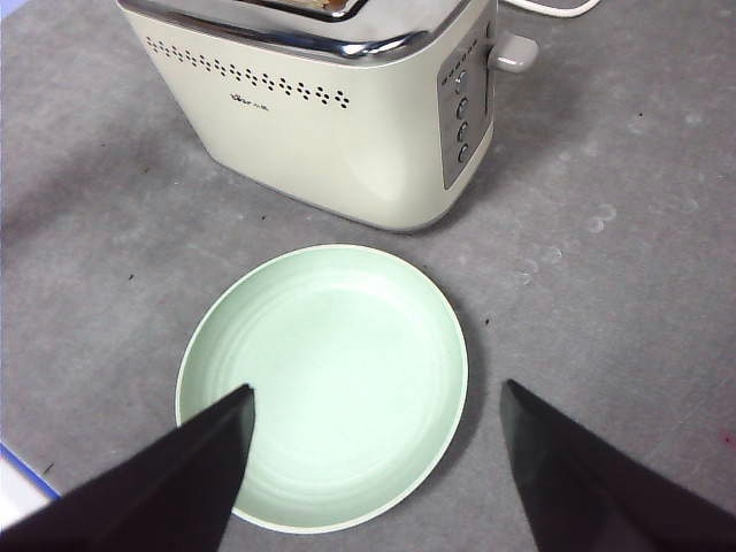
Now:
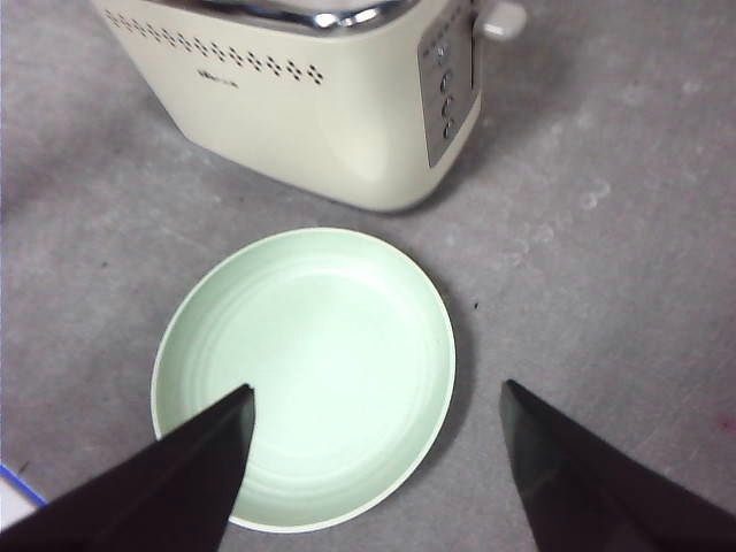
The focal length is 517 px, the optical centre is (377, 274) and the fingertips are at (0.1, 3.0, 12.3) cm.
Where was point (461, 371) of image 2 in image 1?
[472, 383]
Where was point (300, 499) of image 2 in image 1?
[316, 503]
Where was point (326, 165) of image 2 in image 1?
[345, 185]
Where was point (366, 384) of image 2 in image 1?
[379, 395]
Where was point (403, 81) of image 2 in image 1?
[422, 106]
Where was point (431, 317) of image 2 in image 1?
[444, 331]
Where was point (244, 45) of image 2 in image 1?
[276, 71]
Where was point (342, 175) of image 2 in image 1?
[360, 195]
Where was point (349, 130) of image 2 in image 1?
[369, 152]
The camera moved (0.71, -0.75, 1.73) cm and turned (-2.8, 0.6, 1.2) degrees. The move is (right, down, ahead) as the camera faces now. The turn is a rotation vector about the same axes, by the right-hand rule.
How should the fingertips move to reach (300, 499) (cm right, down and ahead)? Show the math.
Same point in image 1: (316, 503)
Lens distortion: small
Corrected for the turn = (316, 503) rotated by (2.8, -0.6, -1.2) degrees = (316, 475)
Parallax in y = 475 − 499 = -24 px
Pixels from centre = 475 − 274 = 201 px
Depth = (focal length × move down − pixels from centre × move ahead) ÷ parallax = (517 × (-0.75) − 201 × 1.73) ÷ (-24) = (-387.75 − 347.73) ÷ (-24) = -735.48 ÷ (-24) = 30.6 cm
Right of the camera = (x − centre x) × depth ÷ focal length = (300 − 377) × 30.6 ÷ 517 = -4.6 cm
Down from the camera = (y − centre y) × depth ÷ focal length = (499 − 274) × 30.6 ÷ 517 = 13.3 cm
From the fingertips = (right, down, depth) − fingertips = (-4.6, 13.3, 30.6) − (0.1, 3.0, 12.3) = (-4.7, 10.3, 18.3) cm
Between the fingers? no
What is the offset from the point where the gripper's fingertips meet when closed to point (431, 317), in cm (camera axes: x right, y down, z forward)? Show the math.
Same point in image 1: (444, 331)
Lens distortion: small
Corrected for the turn = (444, 331) rotated by (2.8, -0.6, -1.2) degrees = (439, 304)
Parallax in y = 304 − 317 = -13 px
Pixels from centre = 304 − 274 = 30 px
Depth = (focal length × move down − pixels from centre × move ahead) ÷ parallax = (517 × (-0.75) − 30 × 1.73) ÷ (-13) = (-387.75 − 51.9) ÷ (-13) = -439.65 ÷ (-13) = 33.8 cm
Right of the camera = (x − centre x) × depth ÷ focal length = (431 − 377) × 33.8 ÷ 517 = 3.5 cm
Down from the camera = (y − centre y) × depth ÷ focal length = (317 − 274) × 33.8 ÷ 517 = 2.8 cm
From the fingertips = (right, down, depth) − fingertips = (3.5, 2.8, 33.8) − (0.1, 3.0, 12.3) = (3.4, -0.2, 21.5) cm
Between the fingers? no
